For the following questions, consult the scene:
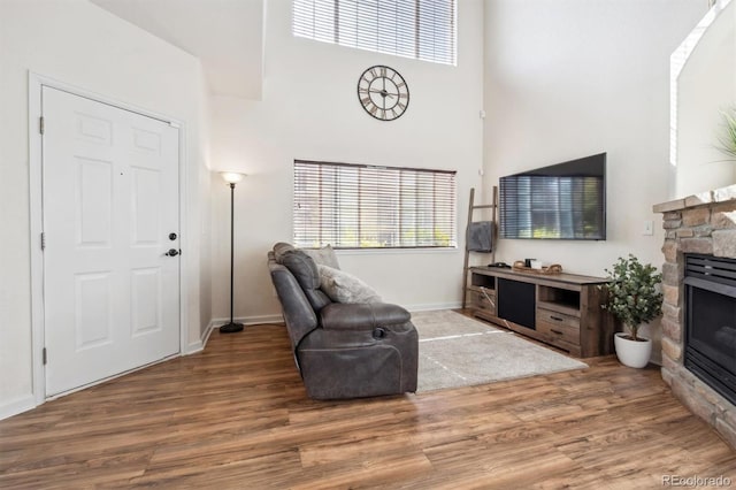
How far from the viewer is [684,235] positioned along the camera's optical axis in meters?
2.09

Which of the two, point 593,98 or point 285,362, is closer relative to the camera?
point 285,362

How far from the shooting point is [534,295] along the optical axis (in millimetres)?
3342

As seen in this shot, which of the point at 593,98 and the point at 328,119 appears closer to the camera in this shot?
the point at 593,98

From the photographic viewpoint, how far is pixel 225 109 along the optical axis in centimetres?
386

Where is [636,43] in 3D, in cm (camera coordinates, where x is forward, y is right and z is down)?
(287, 231, -173)

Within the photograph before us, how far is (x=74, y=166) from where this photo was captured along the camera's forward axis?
2207 millimetres

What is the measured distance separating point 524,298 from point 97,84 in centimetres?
403

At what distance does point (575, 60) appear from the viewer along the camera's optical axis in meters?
3.46

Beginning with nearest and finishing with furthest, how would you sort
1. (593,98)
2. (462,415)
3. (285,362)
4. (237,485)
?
(237,485), (462,415), (285,362), (593,98)

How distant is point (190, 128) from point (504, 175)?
3690mm

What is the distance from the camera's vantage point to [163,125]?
2715 mm

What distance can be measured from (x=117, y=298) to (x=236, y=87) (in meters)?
2.43

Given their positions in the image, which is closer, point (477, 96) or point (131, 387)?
point (131, 387)

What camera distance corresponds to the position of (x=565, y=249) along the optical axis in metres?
3.60

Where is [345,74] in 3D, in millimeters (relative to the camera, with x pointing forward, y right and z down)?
(4305, -289, -2202)

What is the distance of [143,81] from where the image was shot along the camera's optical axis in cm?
256

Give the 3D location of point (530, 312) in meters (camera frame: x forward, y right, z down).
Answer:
(3.37, 1.64, 0.68)

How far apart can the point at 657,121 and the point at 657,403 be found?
2.16 meters

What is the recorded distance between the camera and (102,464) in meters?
1.49

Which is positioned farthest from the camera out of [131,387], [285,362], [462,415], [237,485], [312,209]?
[312,209]

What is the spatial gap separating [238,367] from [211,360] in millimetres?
324

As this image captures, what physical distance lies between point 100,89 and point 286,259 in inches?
69.8
